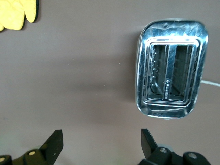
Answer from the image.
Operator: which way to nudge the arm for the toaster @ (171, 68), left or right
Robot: Right
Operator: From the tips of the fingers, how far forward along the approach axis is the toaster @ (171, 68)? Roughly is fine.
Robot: 16cm
